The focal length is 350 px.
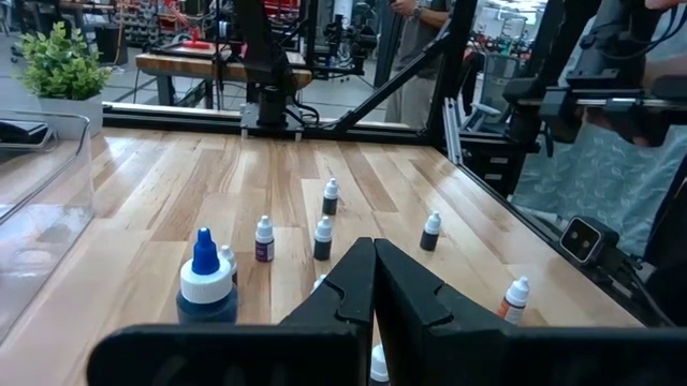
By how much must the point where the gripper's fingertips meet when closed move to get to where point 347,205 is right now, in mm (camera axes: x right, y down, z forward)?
(-9, -7, 383)

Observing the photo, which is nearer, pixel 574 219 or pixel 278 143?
pixel 574 219

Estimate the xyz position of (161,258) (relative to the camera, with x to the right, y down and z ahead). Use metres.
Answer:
(-0.183, 0.062, 0.343)

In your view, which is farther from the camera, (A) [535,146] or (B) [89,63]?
(A) [535,146]

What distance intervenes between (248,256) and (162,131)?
1.433 ft

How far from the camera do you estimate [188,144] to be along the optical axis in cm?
62.6

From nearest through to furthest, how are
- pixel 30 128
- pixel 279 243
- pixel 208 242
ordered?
pixel 208 242 → pixel 279 243 → pixel 30 128

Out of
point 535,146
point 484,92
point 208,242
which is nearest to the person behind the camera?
point 208,242

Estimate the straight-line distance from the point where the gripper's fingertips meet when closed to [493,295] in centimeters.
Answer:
29.6

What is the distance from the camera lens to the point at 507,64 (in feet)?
9.322

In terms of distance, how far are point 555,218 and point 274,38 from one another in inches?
84.36

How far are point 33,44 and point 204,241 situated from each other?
0.600m

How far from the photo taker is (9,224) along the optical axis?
9.52 inches

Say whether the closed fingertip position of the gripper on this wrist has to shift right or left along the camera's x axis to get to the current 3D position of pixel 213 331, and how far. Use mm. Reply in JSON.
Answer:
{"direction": "left", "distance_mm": 24}

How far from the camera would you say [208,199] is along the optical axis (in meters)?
0.459

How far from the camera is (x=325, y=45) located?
307.6 centimetres

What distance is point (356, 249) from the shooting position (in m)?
0.095

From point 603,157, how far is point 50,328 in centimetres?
213.2

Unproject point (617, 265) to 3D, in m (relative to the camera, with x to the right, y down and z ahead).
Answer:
(0.305, 0.077, 0.386)

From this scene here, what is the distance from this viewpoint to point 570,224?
0.427 m

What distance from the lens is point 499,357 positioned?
39 millimetres

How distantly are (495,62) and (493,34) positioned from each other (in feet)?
1.980

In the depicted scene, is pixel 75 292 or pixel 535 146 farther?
pixel 535 146

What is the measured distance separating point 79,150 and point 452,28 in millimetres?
668

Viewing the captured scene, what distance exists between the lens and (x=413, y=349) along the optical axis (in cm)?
6.7

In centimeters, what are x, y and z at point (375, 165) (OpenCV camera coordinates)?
(5.3, -5.7, 63.9)

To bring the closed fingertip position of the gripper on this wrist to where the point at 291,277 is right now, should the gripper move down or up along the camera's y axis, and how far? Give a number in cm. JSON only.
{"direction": "down", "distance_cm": 6.1}
